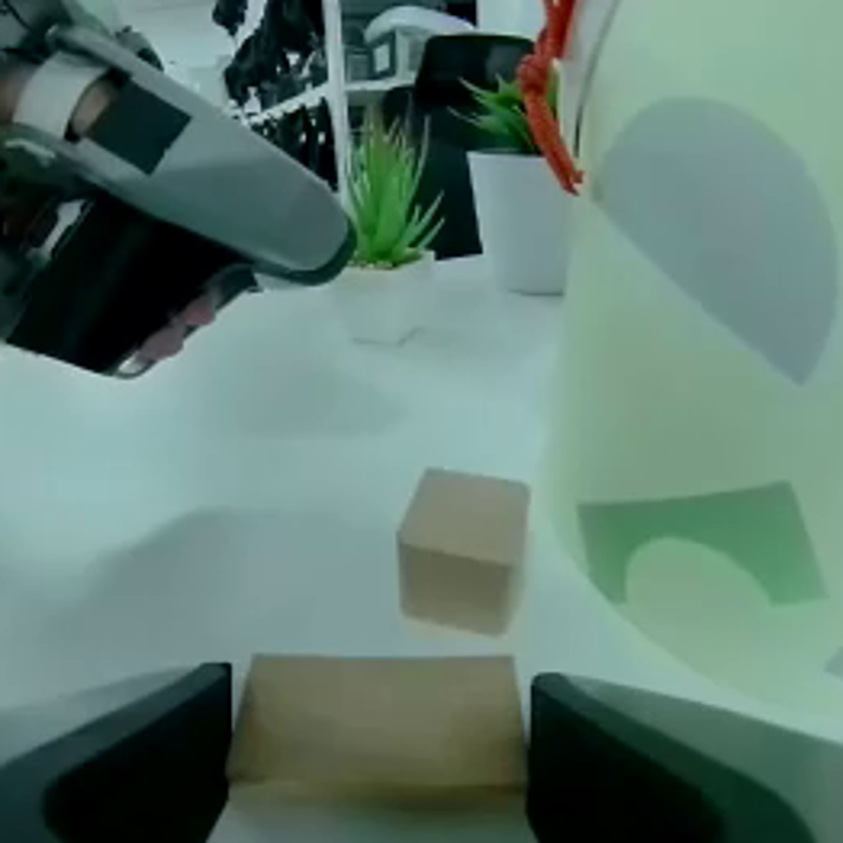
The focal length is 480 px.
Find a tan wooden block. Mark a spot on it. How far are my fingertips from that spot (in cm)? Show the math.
Where the fingertips would meet: pixel (355, 668), depth ≈ 10.7 cm
Tan wooden block: pixel (468, 526), depth ≈ 11.6 cm
Forward = object depth - fingertip depth = 11.6 - 10.7 = 0.9 cm
Right of the fingertips ≈ 2.7 cm
Down from the fingertips ≈ -3.2 cm
Straight-line distance = √(forward² + right² + down²) = √(0.9² + 2.7² + (-3.2)²) = 4.3 cm
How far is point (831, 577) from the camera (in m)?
0.07
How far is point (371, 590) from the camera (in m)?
0.14
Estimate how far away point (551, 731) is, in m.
0.07
